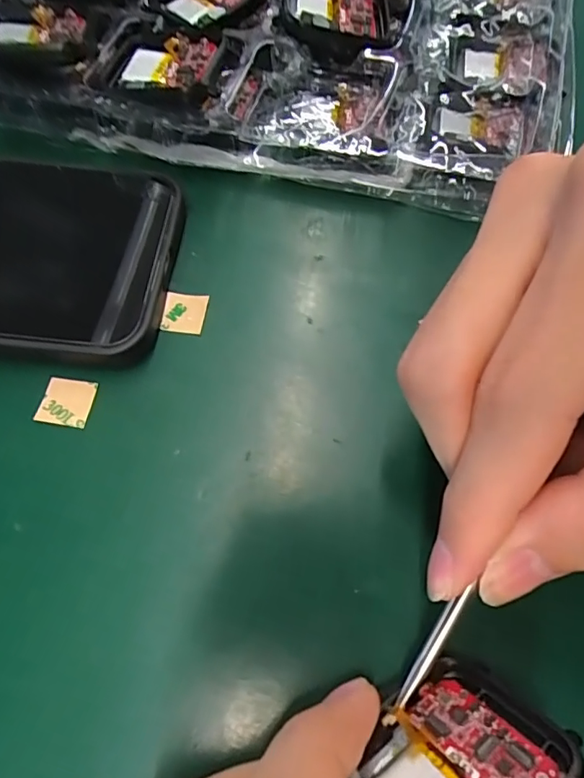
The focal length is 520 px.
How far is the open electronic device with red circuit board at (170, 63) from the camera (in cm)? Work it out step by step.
Endpoints: (118, 83), (217, 46)
Actual size ≈ 3.9 cm
Size in pixels = √((217 - 118)² + (83 - 46)²) = 106 px
Depth = focal length × actual size / size in pixels = 520 × 3.9 / 106 = 19.1 cm
